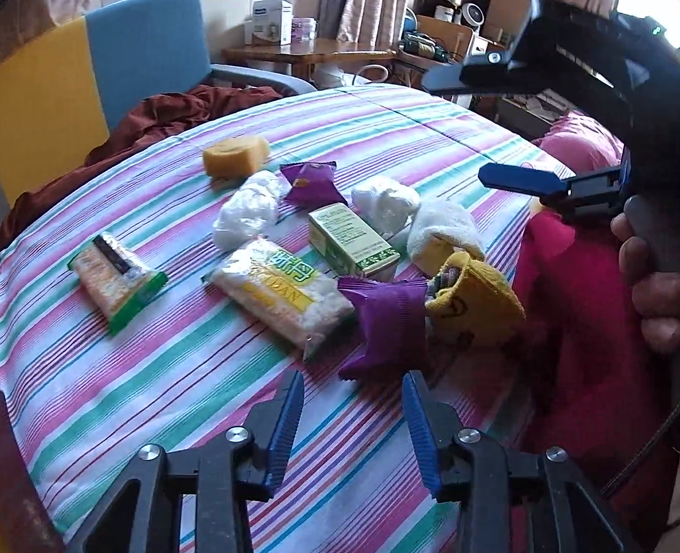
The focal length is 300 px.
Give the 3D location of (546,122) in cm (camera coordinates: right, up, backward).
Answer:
(160.7, 126.7, -174.2)

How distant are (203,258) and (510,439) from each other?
25.8 cm

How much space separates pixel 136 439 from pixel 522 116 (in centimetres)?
276.6

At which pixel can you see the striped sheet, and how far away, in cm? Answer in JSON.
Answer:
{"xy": [110, 387], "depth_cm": 14.6}

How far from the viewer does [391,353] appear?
0.157m

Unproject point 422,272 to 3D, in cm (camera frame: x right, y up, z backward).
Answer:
(6.4, 0.3, -22.7)

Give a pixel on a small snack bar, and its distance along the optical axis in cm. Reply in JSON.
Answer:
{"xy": [115, 274], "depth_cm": 18.4}

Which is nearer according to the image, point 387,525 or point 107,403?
point 387,525

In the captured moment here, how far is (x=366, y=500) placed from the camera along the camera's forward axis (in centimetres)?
12.2

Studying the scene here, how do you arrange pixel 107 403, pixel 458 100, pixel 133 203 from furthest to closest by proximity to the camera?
pixel 458 100
pixel 133 203
pixel 107 403

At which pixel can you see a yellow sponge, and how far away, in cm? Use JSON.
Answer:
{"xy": [235, 151], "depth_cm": 27.8}

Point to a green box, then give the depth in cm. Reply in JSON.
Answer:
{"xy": [352, 237], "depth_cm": 20.5}

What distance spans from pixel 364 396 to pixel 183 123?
2.044 feet

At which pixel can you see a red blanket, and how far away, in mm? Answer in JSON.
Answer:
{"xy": [575, 338], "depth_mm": 140}

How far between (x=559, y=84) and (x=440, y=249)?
13.7 centimetres

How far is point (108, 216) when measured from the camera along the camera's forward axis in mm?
255

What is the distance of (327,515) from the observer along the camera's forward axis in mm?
115

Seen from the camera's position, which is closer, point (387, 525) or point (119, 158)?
point (387, 525)

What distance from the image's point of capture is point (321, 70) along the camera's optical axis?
94.0cm

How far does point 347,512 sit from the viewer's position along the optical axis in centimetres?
11.7

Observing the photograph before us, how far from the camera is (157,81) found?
0.635 metres

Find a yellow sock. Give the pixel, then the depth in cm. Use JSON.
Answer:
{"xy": [477, 298], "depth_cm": 14.6}

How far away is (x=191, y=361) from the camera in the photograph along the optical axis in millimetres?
168
